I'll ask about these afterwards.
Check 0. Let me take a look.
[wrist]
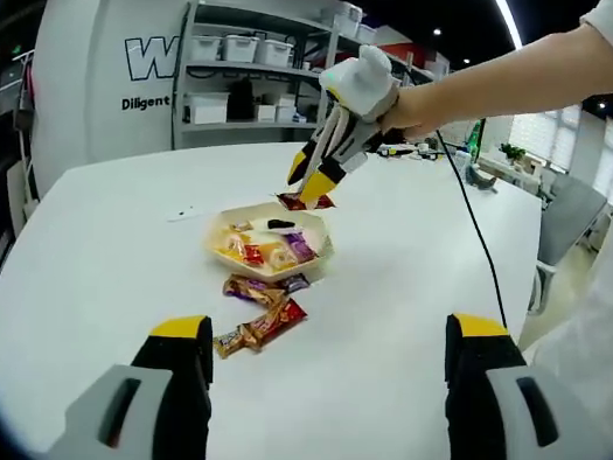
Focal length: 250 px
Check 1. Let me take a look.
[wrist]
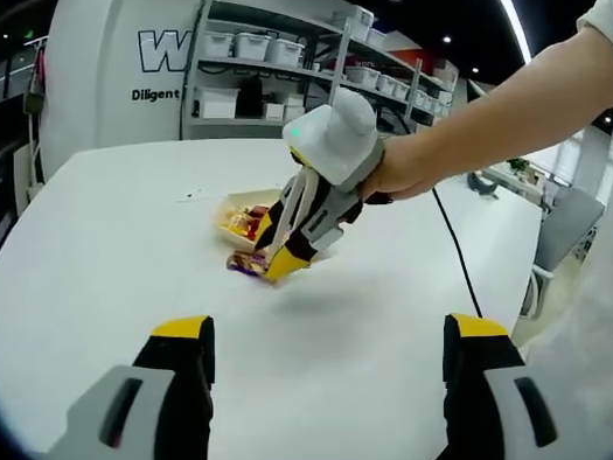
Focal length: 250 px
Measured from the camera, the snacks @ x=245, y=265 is 33.6 cm away.
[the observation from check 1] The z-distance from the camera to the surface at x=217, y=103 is 187.6 cm.
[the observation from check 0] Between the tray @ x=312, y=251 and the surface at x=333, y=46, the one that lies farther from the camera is the surface at x=333, y=46.
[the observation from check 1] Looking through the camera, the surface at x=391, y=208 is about 62.8 cm away.
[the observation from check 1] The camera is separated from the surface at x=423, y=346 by 25.9 cm.
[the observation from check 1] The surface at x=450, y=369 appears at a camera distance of 7.2 cm.
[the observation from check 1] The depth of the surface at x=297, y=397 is 19.5 cm.
